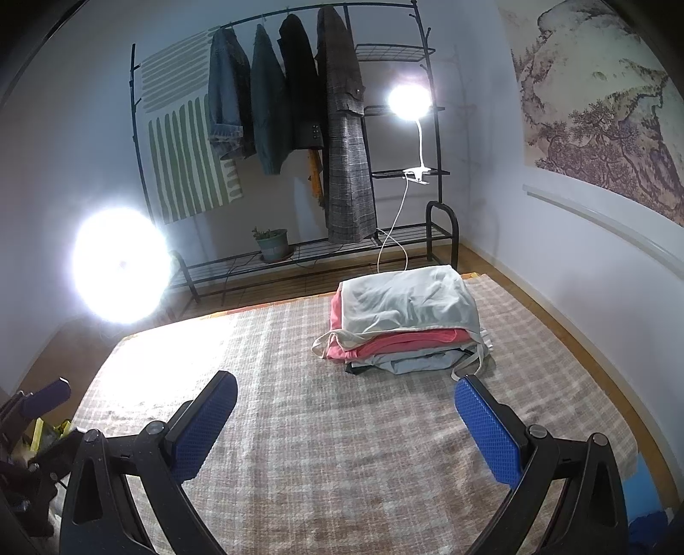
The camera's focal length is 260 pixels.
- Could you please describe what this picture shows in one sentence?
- Gripper jaws with blue pads reach over a plaid-covered surface holding a pile of folded fabric, with a clothes rack and a landscape picture on the wall behind.
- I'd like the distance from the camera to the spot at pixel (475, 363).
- 410mm
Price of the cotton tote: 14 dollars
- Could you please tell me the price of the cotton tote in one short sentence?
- The cotton tote costs 14 dollars.
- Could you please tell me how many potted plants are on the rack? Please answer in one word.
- One
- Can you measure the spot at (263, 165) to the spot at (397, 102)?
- 519mm
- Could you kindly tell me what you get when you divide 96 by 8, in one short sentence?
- Dividing 96 by 8 gives 12.
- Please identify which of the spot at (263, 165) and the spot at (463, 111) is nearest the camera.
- the spot at (263, 165)
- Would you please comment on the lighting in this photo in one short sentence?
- Two bright lights look overexposed, while the rest of the room is dimmer.
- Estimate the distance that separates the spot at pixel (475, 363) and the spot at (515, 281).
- 1044mm
